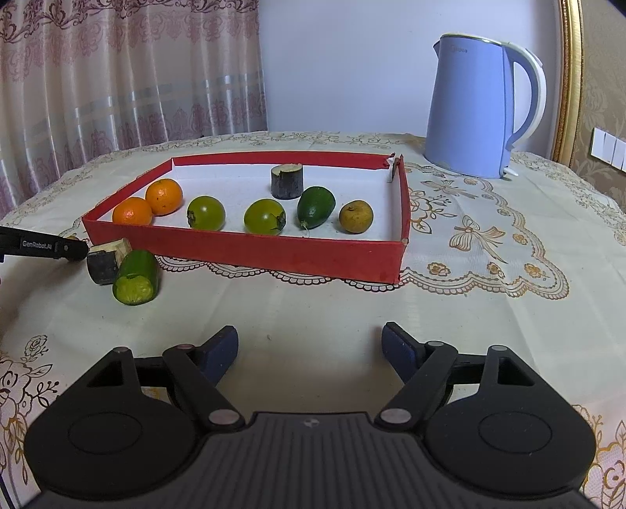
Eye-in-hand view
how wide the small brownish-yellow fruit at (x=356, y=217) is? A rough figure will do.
3 cm
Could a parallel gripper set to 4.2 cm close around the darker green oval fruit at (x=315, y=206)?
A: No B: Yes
B: Yes
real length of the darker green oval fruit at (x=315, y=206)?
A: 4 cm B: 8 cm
A: 4 cm
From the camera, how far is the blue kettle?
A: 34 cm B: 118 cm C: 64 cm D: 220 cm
A: 34 cm
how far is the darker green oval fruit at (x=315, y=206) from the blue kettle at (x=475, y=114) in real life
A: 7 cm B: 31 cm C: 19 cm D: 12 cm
B: 31 cm
